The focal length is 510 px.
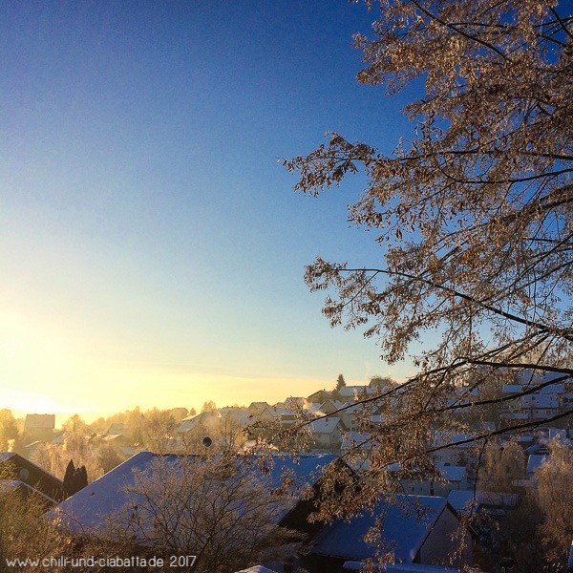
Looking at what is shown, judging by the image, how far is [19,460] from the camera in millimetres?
29031

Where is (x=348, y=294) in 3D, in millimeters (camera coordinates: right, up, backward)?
(897, -118, -7375)

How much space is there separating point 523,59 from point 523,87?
57 centimetres

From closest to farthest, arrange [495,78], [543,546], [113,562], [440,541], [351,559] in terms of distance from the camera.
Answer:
[495,78]
[113,562]
[351,559]
[440,541]
[543,546]

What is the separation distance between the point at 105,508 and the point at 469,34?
636 inches

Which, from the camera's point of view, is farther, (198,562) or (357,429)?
(198,562)

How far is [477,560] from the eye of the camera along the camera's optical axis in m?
18.7

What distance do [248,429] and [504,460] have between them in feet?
132

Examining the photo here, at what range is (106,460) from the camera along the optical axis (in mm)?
57688

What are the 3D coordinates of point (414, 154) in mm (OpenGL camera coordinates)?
(1404, 1446, -5539)

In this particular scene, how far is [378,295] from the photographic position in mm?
7109

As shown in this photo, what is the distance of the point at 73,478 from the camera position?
34.0 metres

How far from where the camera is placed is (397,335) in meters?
6.81

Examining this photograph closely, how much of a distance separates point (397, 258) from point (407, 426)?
7.55 feet

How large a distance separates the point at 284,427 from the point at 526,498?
3380cm

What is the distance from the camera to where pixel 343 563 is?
14.6m

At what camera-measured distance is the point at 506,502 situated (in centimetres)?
3625

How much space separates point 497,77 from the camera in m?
4.69

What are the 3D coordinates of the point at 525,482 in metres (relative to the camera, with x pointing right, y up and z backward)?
(17.09, -14.02, -36.19)

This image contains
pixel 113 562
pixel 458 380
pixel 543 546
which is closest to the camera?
pixel 458 380

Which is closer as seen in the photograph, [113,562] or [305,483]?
[305,483]

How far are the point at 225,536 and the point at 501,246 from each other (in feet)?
29.3
